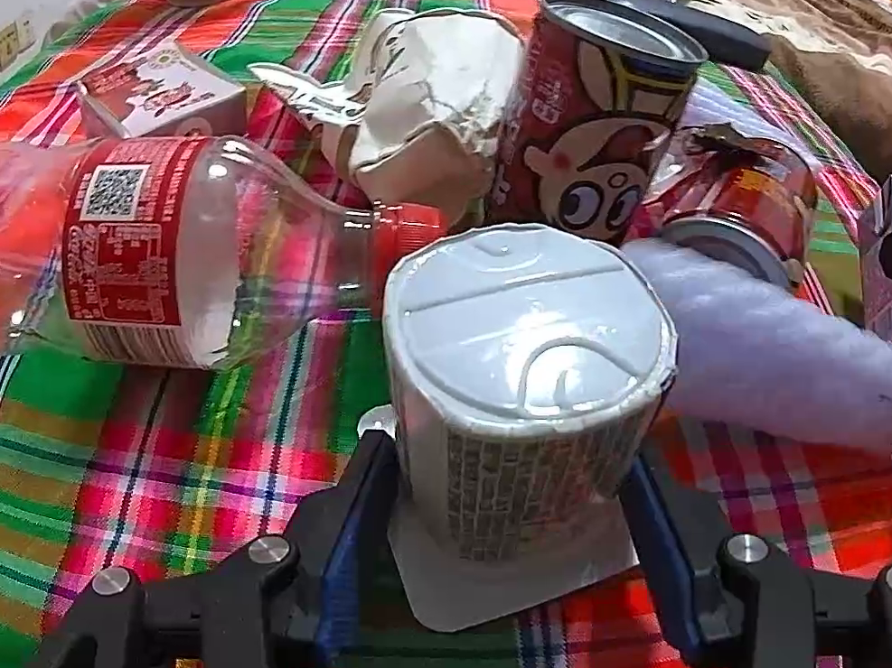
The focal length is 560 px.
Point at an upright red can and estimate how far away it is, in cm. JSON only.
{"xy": [599, 117], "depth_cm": 14.0}
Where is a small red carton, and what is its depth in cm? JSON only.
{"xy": [165, 99], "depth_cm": 16.4}
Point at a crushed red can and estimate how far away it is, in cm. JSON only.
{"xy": [744, 208], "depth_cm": 15.2}
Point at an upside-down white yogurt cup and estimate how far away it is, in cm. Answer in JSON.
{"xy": [527, 370], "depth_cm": 8.0}
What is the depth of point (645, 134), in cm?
14.5
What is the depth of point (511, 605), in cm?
10.6
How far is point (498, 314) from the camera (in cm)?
8.7
